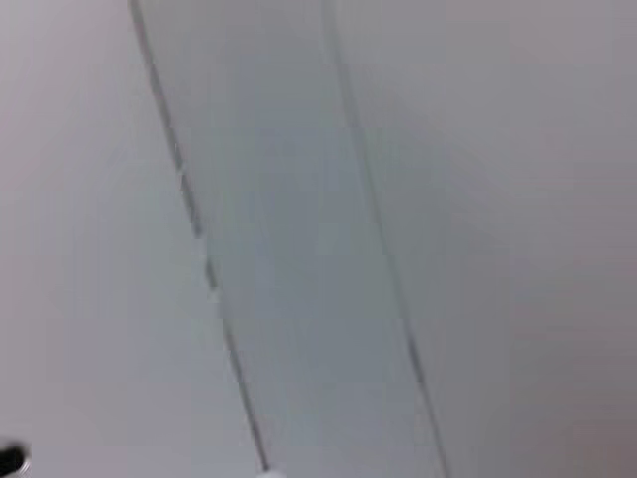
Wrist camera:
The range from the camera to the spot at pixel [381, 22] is 42 cm.
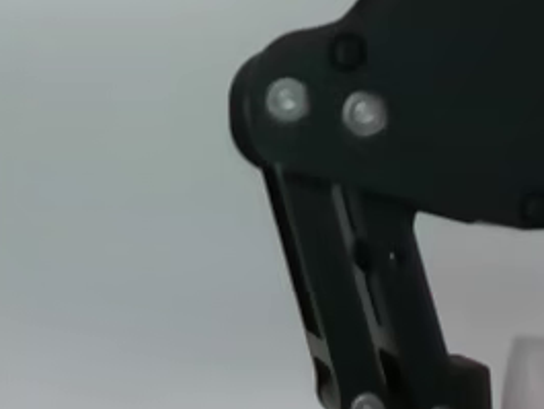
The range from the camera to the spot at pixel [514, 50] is 16 cm.
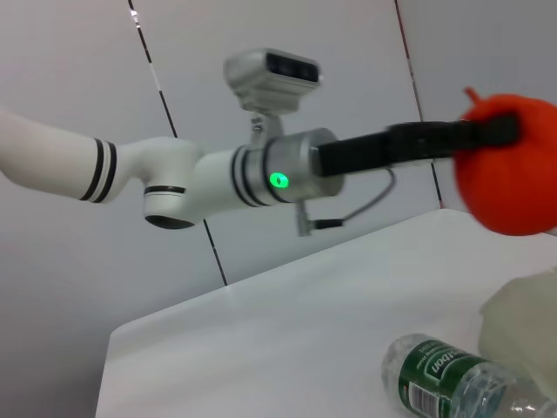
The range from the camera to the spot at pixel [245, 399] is 53 cm.
